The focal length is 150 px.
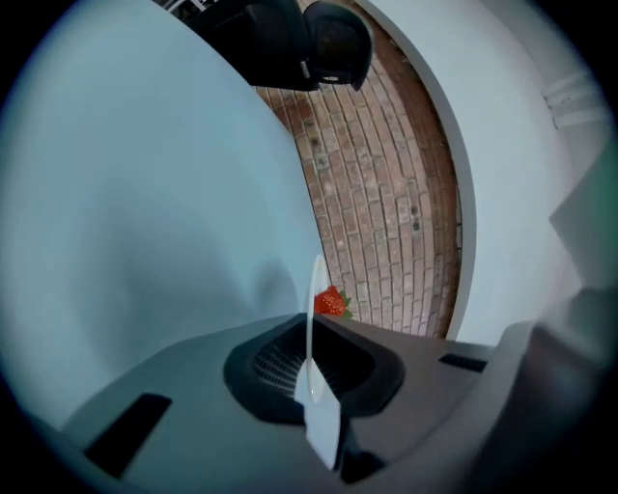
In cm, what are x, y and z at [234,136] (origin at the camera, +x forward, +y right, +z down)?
(17.0, -11.1, -16.0)

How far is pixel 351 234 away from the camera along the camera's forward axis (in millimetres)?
608

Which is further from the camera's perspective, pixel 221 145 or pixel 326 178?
pixel 326 178

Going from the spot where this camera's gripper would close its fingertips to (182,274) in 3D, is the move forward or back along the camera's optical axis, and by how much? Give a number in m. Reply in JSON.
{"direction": "back", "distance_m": 0.022}

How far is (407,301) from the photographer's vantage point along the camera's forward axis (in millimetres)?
645

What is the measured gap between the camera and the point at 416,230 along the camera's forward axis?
1.816ft

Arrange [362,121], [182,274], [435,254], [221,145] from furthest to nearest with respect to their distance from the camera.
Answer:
[435,254], [362,121], [221,145], [182,274]

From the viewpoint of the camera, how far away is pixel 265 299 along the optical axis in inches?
7.24

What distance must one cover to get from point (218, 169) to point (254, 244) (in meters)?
0.103

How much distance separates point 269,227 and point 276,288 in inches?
3.92

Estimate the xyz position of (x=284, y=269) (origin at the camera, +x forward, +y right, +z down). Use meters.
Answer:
(0.257, -0.046, 0.043)

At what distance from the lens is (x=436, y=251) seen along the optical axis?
0.556m

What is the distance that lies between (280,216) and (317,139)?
460mm

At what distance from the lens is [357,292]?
0.675m

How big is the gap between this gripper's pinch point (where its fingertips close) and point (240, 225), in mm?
133

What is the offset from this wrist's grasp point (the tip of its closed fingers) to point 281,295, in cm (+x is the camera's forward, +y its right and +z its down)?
(11.9, -5.5, 2.9)

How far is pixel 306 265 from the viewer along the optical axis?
388 mm

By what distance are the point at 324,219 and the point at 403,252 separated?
1.251ft

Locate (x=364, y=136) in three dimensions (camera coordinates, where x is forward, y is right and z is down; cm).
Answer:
(49.3, 22.2, -44.6)

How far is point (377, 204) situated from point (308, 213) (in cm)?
28.9

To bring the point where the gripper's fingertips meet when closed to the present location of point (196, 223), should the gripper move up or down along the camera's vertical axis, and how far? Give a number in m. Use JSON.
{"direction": "up", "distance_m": 0.073}

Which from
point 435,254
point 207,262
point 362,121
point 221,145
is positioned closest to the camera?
point 207,262

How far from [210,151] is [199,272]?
0.131 metres

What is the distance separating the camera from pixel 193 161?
106mm

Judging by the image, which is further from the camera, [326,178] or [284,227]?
[326,178]

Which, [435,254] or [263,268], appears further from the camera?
[435,254]

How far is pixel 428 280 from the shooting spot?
59.7 cm
